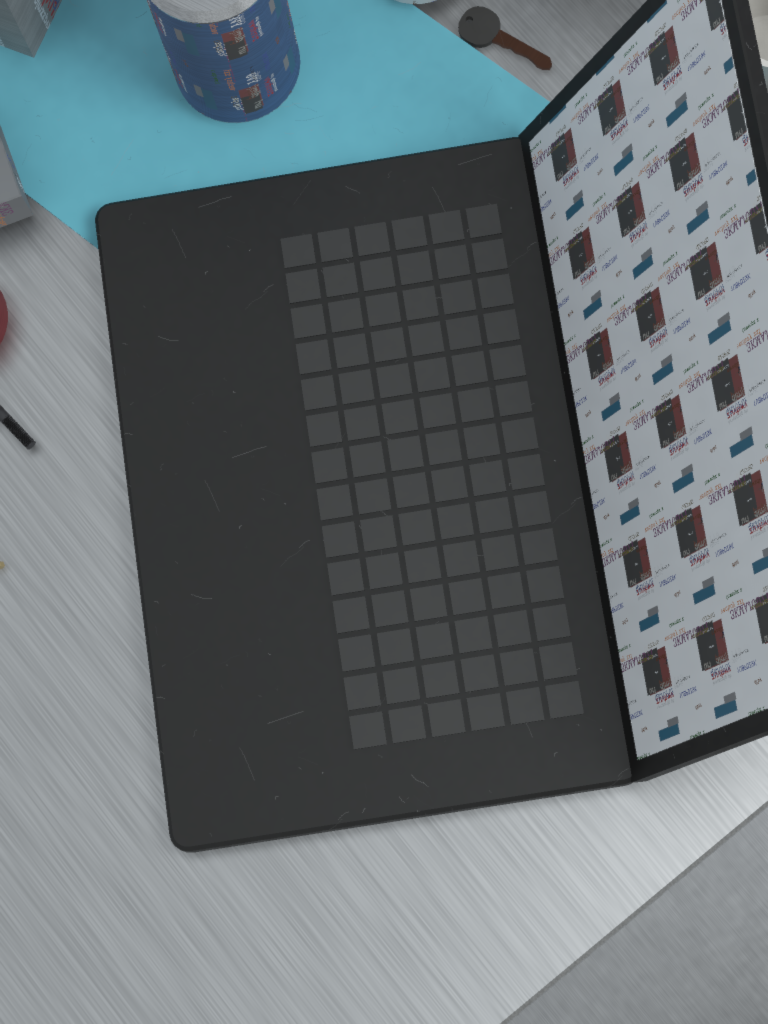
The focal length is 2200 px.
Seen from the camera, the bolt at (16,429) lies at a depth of 1108 mm.
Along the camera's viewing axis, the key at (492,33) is 1147 mm out.
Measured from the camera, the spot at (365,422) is 1089 mm away.
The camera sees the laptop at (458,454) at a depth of 1082 mm.
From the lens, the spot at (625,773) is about 1039 mm away.
